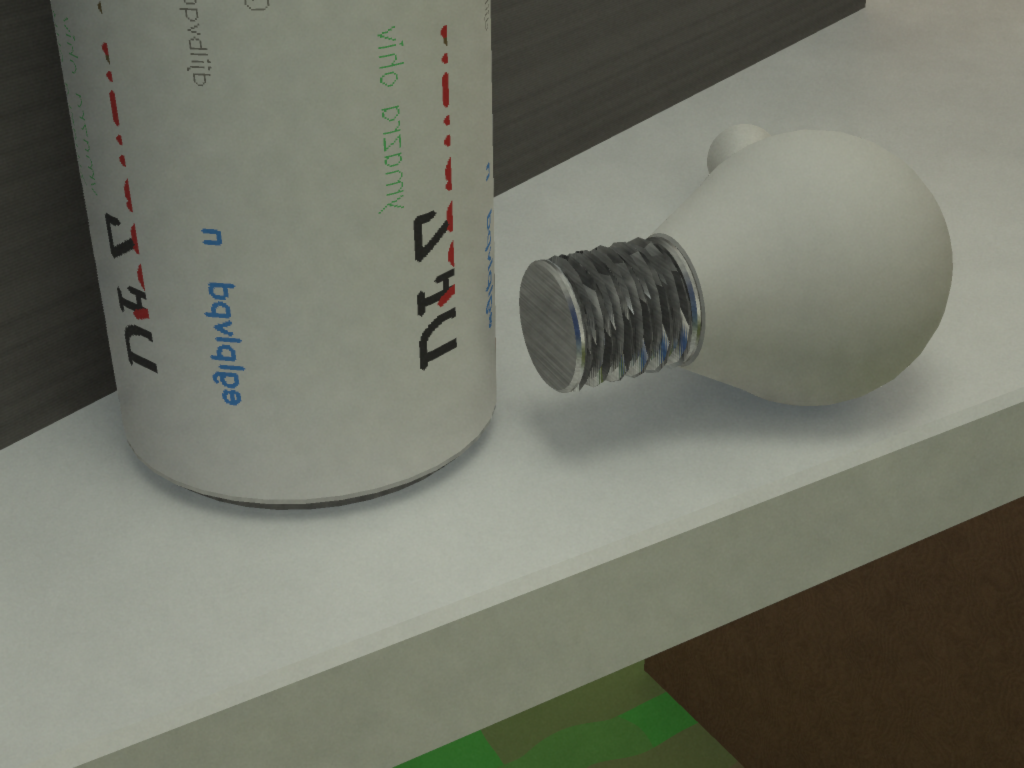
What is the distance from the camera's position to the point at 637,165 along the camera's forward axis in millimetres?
403

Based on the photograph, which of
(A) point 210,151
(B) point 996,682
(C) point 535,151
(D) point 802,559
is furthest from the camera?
(B) point 996,682

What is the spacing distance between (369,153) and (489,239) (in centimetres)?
4.0

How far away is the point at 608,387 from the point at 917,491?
6.6 centimetres

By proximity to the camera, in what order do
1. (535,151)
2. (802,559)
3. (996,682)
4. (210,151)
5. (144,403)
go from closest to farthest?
(210,151) < (144,403) < (802,559) < (535,151) < (996,682)

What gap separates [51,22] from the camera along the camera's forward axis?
0.249 metres

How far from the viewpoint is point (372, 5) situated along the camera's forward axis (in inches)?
8.10

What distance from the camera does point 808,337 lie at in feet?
0.821

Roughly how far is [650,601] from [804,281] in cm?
6.4

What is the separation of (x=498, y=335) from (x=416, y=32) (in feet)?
0.348

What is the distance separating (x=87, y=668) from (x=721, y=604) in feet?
0.381

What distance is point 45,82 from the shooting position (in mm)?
252

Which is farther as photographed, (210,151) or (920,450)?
(920,450)

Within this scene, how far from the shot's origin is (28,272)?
261mm

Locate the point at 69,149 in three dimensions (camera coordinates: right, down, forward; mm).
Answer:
(-84, -45, 261)

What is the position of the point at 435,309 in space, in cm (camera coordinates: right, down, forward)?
(-1.3, -1.3, 23.7)

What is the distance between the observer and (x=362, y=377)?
23.4 cm

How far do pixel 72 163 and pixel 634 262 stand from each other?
0.109 meters

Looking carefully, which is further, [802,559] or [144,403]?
[802,559]

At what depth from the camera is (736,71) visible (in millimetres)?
482

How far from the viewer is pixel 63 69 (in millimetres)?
226

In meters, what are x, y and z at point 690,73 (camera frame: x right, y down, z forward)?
(0.059, -0.103, 0.455)
